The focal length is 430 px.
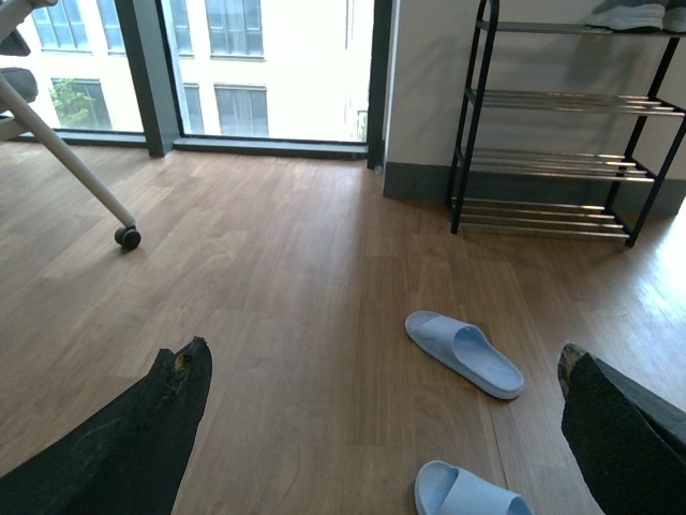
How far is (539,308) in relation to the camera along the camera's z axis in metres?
0.908

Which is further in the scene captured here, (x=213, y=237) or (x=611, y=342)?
(x=213, y=237)

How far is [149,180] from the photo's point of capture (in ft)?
5.029

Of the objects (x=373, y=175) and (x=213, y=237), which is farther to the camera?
(x=373, y=175)

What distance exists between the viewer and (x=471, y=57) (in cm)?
113.7

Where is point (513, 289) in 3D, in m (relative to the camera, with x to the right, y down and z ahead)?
(0.389, 0.058, 0.969)

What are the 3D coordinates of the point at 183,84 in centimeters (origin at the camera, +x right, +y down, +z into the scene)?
(-66.9, -75.5, 178.9)

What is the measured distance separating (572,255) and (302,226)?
0.724 meters

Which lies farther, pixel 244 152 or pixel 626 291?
pixel 244 152

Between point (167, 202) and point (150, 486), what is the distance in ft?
4.652

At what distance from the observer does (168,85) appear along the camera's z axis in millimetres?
1727

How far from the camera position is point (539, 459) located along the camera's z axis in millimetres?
619

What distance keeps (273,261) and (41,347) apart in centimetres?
50.7

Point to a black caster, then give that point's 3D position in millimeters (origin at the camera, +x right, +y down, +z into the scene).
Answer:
(130,237), at (-556, -68, 1114)

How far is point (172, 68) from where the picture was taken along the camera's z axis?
1707mm

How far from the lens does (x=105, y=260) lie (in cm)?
106.8

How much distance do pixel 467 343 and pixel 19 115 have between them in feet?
3.242

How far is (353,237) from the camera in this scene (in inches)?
46.35
